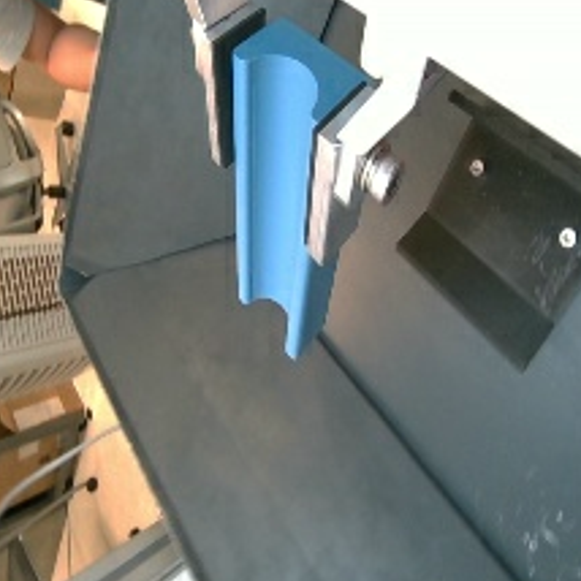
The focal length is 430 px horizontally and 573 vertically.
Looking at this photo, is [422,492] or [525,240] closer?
[525,240]

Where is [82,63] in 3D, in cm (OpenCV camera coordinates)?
(-36.8, -30.2, 71.3)

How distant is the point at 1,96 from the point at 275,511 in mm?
2508

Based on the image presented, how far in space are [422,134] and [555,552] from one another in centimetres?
27.8

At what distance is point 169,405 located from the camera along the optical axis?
45.7cm

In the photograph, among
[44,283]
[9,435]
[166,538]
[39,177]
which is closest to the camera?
[166,538]

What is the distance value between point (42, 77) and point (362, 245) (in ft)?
7.755

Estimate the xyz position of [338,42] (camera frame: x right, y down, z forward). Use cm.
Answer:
(4.8, -19.0, 42.6)

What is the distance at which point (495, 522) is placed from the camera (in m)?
0.379

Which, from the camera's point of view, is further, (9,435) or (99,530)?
(99,530)

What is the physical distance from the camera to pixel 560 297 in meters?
0.330

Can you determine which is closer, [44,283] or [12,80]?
[44,283]

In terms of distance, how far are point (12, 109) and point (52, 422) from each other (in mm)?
1182

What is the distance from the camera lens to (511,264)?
0.347 m

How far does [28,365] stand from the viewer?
127.6cm

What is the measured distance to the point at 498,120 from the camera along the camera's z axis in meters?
0.295

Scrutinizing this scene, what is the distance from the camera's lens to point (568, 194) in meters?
0.320

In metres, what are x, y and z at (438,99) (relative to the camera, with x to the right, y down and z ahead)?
(0.129, -0.126, 0.375)

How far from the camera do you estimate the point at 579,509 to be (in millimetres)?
342

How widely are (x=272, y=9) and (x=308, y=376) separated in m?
0.284

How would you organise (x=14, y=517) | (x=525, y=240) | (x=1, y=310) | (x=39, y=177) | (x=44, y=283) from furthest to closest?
(x=14, y=517) > (x=39, y=177) > (x=44, y=283) > (x=1, y=310) > (x=525, y=240)

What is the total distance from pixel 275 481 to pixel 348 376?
110 millimetres

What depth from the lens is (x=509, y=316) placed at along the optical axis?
0.338 meters
